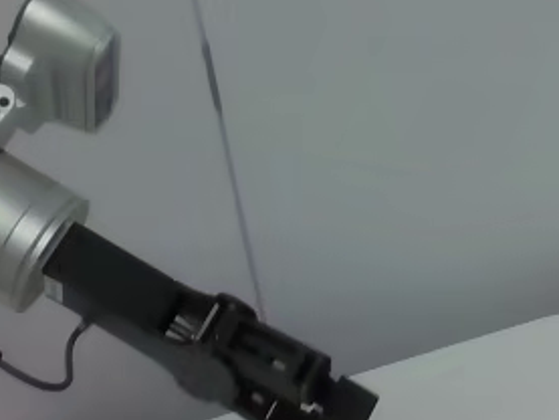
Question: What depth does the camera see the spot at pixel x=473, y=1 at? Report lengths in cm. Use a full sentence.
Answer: The z-distance from the camera to the spot at pixel x=473, y=1 is 82.1 cm.

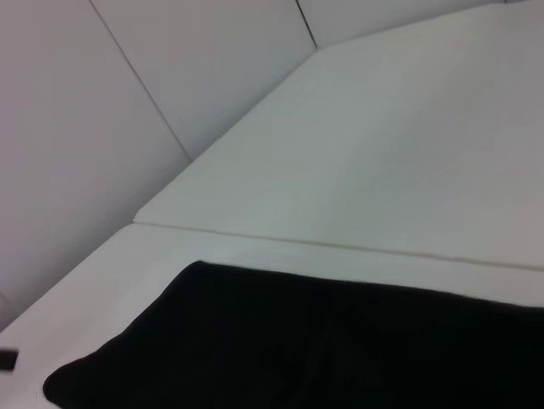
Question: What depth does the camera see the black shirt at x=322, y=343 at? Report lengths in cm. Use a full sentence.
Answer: The z-distance from the camera to the black shirt at x=322, y=343 is 42.7 cm.

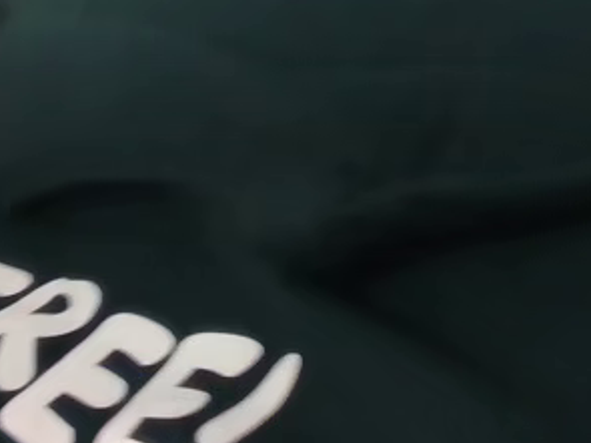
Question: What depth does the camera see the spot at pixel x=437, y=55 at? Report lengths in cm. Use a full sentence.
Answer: The z-distance from the camera to the spot at pixel x=437, y=55 is 40.2 cm.

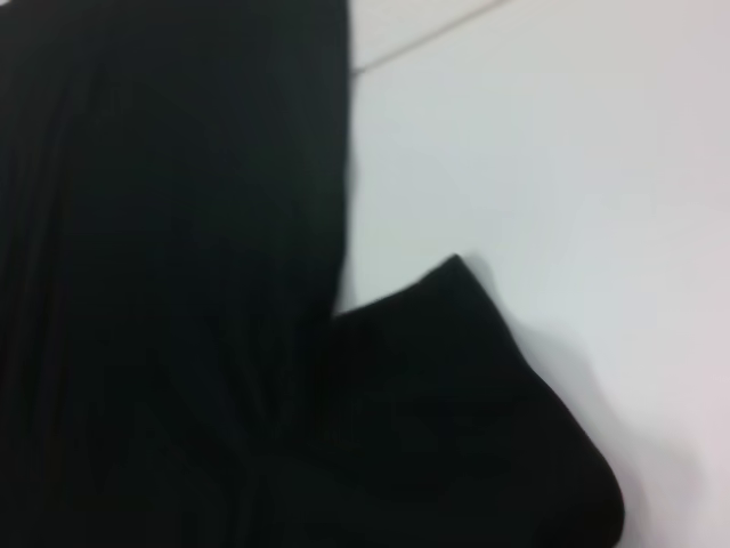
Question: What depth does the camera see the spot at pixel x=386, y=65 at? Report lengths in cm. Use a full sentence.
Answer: The z-distance from the camera to the spot at pixel x=386, y=65 is 36.1 cm.

